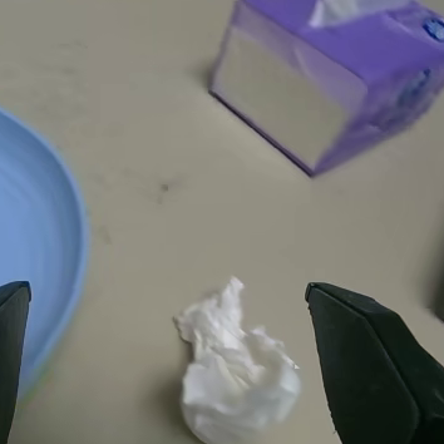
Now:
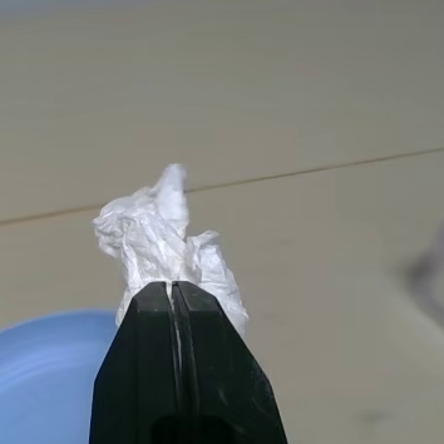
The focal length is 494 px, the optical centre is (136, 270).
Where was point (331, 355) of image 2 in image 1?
[129, 137]
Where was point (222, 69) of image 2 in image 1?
out of view
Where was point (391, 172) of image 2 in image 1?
out of view
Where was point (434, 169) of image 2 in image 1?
out of view
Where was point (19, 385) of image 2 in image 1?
out of view
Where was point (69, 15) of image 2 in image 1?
out of view
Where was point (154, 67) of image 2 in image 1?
out of view
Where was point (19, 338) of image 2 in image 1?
out of view
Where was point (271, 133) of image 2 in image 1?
out of view
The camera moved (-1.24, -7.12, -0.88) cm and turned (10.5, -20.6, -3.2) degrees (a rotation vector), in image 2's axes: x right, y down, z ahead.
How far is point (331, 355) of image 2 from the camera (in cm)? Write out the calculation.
Match in image 1: (129, 137)
Lens distortion: small
Without the rotation = (129, 137) rotated by (-10.5, 20.6, 3.2) degrees = (317, 231)
Disparity in y = 231 − 355 = -124 px
Pixels from centre = 231 − 270 = -39 px
Depth = (focal length × move down − pixels from centre × move ahead) / disparity = (494 × (-7.12) − (-39) × (-0.88)) / (-124) = (-3517.28 − 34.32) / (-124) = -3551.6 / (-124) = 28.6 cm
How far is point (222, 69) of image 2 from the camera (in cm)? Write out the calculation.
Match in image 1: out of view, so can't triangulate
Depth by eye ≈ 59.1 cm
